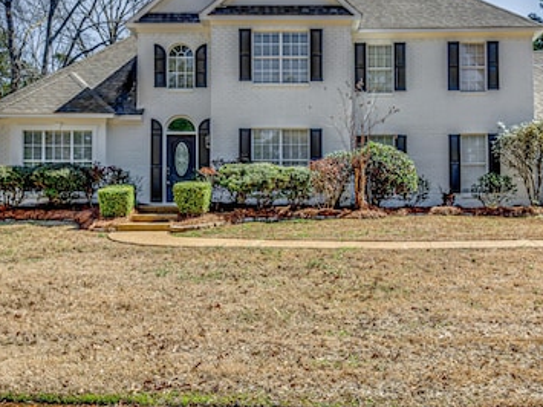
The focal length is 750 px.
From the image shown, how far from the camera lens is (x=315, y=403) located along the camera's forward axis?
6.50 metres

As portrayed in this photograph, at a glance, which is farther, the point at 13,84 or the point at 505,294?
the point at 13,84

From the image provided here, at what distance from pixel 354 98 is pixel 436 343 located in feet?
43.7

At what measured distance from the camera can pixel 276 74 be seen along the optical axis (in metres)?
20.8

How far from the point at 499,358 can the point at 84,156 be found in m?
15.8

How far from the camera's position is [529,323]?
8.79 meters

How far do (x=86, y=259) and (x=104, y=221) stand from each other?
4508 millimetres

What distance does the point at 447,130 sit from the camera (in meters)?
20.9

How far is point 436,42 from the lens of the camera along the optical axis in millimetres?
21108

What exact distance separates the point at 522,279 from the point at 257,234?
6.18 metres

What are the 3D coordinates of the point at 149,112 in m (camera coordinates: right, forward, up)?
(-3.43, 21.38, 2.55)

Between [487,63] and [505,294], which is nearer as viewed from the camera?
[505,294]

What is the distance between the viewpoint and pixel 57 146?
21204 mm

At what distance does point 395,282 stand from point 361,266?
3.52 ft

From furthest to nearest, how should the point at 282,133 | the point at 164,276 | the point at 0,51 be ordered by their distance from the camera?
the point at 0,51 > the point at 282,133 > the point at 164,276

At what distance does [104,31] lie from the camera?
3659 cm

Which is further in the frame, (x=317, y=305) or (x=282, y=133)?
(x=282, y=133)

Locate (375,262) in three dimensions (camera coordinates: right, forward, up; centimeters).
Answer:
(170, 1225, -96)

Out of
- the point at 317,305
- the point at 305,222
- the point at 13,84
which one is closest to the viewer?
the point at 317,305

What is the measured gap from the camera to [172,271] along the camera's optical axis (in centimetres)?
1214

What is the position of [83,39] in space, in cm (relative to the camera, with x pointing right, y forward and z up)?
(-892, 3634, 780)

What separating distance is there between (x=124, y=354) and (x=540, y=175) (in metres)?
15.1

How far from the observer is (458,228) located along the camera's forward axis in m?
16.0
